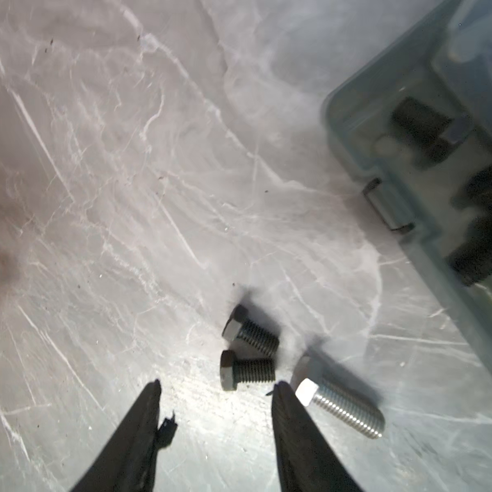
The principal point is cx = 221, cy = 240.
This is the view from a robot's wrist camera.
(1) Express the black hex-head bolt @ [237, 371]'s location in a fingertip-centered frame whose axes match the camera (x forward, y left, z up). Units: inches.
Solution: (3.1, -0.6, -1.1)
